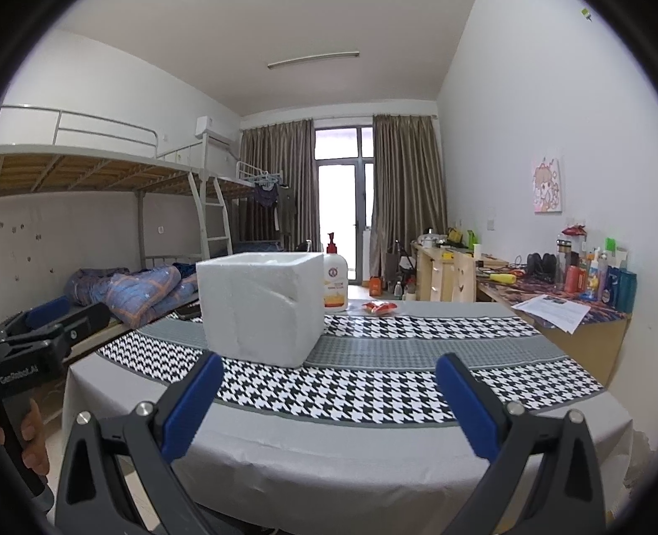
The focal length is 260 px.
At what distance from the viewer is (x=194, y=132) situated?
9.449 ft

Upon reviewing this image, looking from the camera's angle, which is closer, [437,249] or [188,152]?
[437,249]

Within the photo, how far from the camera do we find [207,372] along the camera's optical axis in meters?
0.091

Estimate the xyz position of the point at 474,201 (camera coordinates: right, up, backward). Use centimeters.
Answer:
(153.1, 71.3, -233.8)

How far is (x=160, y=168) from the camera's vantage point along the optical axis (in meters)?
1.534

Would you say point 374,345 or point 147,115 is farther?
point 147,115

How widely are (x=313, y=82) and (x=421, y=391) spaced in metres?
3.999

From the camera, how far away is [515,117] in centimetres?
122.0

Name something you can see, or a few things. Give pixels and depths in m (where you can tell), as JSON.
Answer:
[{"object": "small red packet", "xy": [380, 307], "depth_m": 0.595}, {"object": "cluttered desk", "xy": [578, 288]}, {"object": "foam box", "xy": [262, 307], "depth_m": 0.358}, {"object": "pump bottle", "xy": [335, 278], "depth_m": 0.619}]

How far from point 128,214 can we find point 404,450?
2.950m

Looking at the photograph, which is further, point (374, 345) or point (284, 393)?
point (374, 345)

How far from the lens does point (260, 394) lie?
301 millimetres

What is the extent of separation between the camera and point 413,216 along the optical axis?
363.6 cm

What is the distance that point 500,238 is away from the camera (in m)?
1.735

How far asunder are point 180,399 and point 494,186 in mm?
2400

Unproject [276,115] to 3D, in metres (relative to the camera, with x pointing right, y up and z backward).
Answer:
(-0.900, 2.653, -3.839)

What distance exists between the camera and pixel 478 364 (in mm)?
347

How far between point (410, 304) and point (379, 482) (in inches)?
21.79
